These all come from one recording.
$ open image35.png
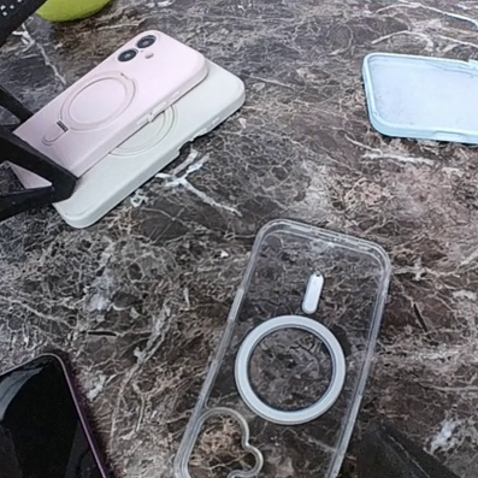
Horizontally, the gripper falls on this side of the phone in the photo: right
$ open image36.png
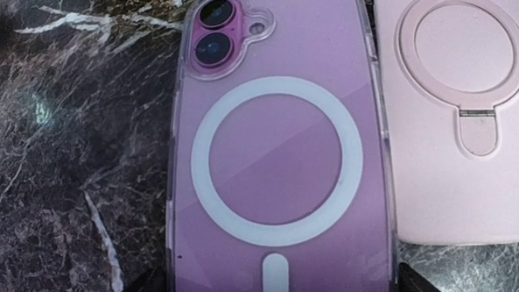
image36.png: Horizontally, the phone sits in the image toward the right.
